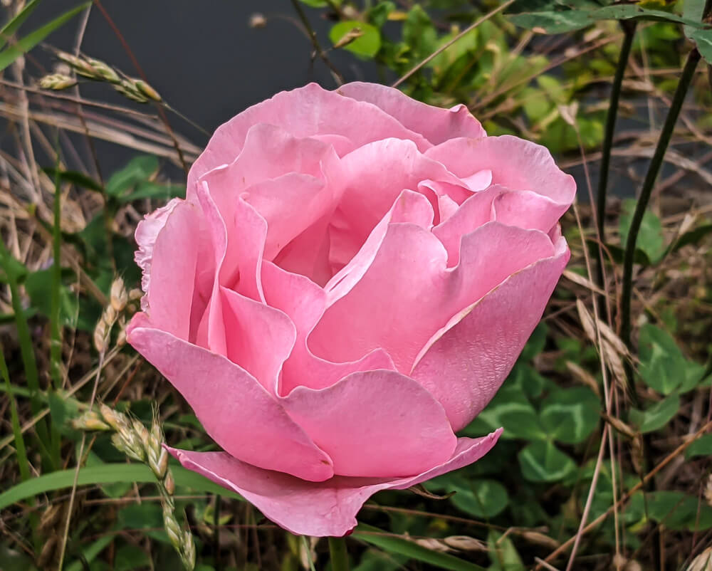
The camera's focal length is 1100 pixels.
How long would a straight line from the green grass blade seen at (56, 283) to the outer rose petal seen at (315, 497) be? A rough figure will do.
13 cm
What distance separates the green grass blade seen at (56, 283) from the camera? A rough figure will do.
31 cm
closer to camera: the green stem seen at (646, 194) or the spot at pixel (295, 406)?
the spot at pixel (295, 406)
I want to know how far the spot at pixel (326, 431) is from the rose bloom seen at (348, 292). A rough figure will do.
3 cm
what is distance of the rose bloom to the camera
A rough figure will do.
22 cm
